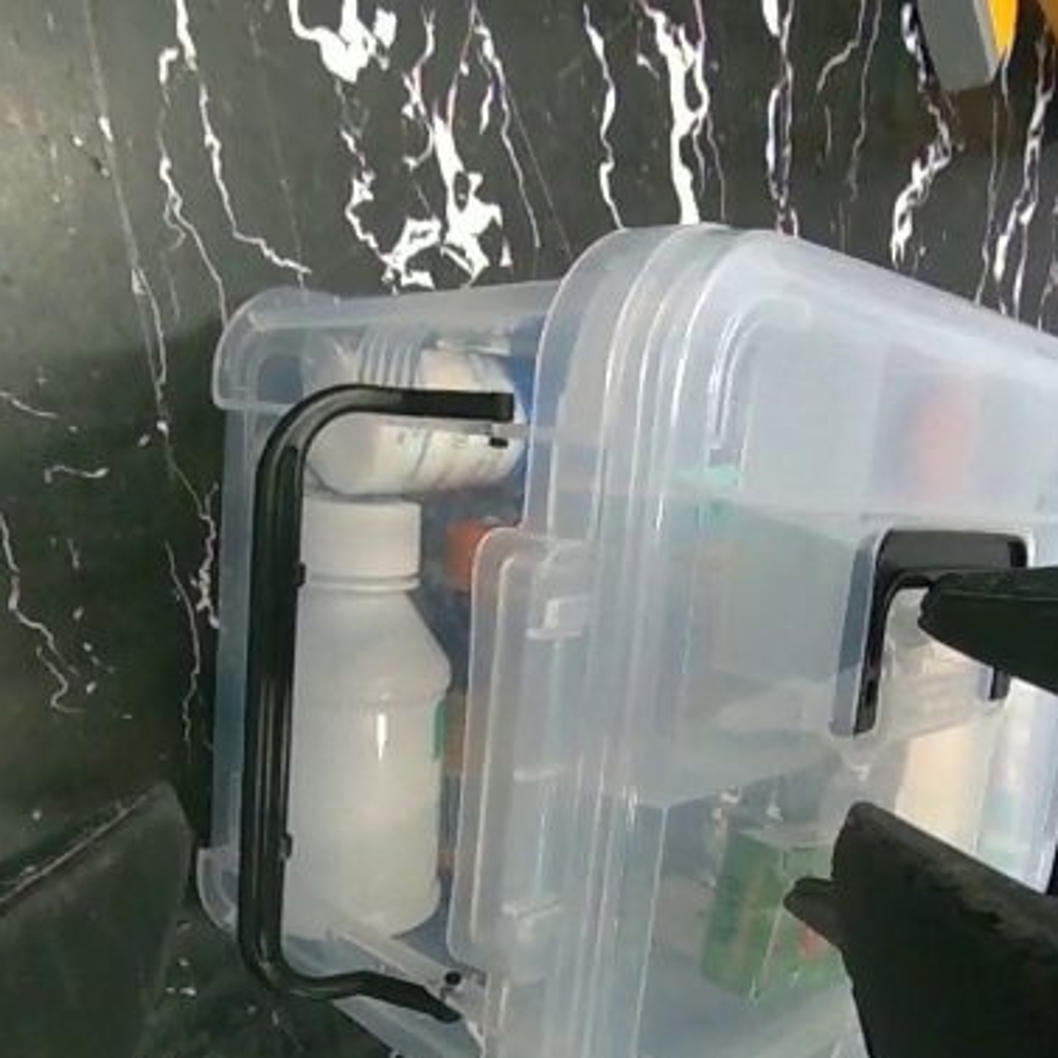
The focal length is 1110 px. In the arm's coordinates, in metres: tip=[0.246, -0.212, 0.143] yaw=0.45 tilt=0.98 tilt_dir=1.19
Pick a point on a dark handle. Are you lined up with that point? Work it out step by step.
Dark handle: pixel (276, 573)
Going straight down, the gripper lands at: (278, 736)
Error right in the image ≈ 0.001 m
Error up in the image ≈ 0.027 m
Image right, in the arm's axes = (cos(yaw), sin(yaw)) = (cos(0.45), sin(0.45)) = (0.900, 0.435)
Image up, in the arm's axes = (-sin(yaw), cos(yaw)) = (-0.435, 0.900)
Move = error right * image right + error up * image up = 0.001 * (0.900, 0.435) + 0.027 * (-0.435, 0.900) = (-0.011, 0.025) m
New position = tip + move = (0.246, -0.212) + (-0.011, 0.025) = (0.235, -0.187) m
Length of the move = sqrt((-0.011)^2 + 0.025^2) = 0.027 m
Lined up (within 0.02 m)? 0.027 >= 0.02, so no
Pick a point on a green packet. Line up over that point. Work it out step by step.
Green packet: pixel (764, 952)
Going straight down, the gripper lands at: (278, 736)
Error right in the image ≈ 0.068 m
Error up in the image ≈ -0.047 m
Image right, in the arm's axes = (cos(yaw), sin(yaw)) = (cos(0.45), sin(0.45)) = (0.900, 0.435)
Image up, in the arm's axes = (-sin(yaw), cos(yaw)) = (-0.435, 0.900)
Move = error right * image right + error up * image up = 0.068 * (0.900, 0.435) + (-0.047) * (-0.435, 0.900) = (0.082, -0.013) m
New position = tip + move = (0.246, -0.212) + (0.082, -0.013) = (0.328, -0.225) m
Length of the move = sqrt(0.082^2 + (-0.013)^2) = 0.083 m
Lined up to begin with (within 0.02 m)? 0.083 >= 0.02, so no
